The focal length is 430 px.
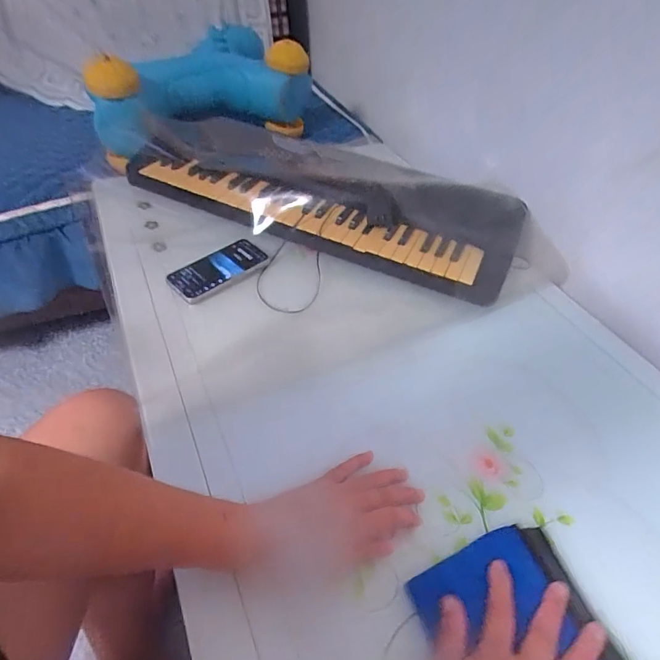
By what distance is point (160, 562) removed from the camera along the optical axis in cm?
36.2

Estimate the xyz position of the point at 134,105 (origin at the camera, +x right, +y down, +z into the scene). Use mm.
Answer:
(-393, -452, 868)

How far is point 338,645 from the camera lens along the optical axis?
37.8cm

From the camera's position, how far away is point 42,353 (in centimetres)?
117.7

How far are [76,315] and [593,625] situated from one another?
1269 mm

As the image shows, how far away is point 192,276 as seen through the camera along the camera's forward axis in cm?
69.5

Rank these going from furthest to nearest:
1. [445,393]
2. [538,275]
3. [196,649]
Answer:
[538,275]
[445,393]
[196,649]

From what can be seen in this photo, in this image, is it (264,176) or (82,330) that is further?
(82,330)

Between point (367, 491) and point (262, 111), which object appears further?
point (262, 111)

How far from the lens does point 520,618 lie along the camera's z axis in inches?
15.27

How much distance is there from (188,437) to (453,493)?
1.043 feet

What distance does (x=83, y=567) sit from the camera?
0.333 m

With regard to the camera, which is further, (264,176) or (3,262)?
(3,262)

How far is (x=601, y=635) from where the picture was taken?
385 mm

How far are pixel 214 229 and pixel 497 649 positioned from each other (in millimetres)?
728

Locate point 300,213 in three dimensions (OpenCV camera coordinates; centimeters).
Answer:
(-5.4, -21.0, 77.4)

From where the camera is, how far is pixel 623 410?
1.890 ft

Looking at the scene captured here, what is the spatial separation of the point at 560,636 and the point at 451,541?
0.379ft

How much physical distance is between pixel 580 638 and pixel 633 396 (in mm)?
332

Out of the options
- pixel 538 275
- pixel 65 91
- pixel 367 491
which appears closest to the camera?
pixel 367 491

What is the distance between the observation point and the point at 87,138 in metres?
0.986

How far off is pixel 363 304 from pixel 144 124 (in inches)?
23.72

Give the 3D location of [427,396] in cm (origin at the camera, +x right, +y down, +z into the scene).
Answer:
(13.1, 9.0, 58.4)
